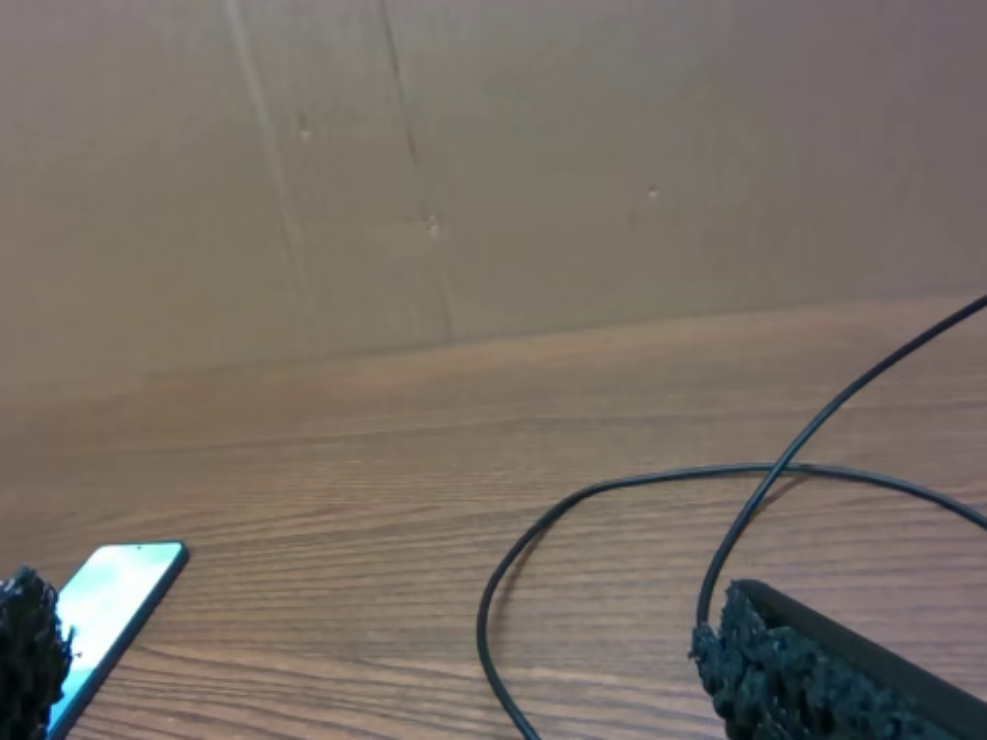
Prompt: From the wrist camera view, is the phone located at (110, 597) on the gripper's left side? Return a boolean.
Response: True

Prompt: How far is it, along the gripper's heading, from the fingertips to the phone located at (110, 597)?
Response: 241 millimetres

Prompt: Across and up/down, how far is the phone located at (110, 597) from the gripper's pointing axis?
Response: 181 millimetres to the left, then 229 millimetres down

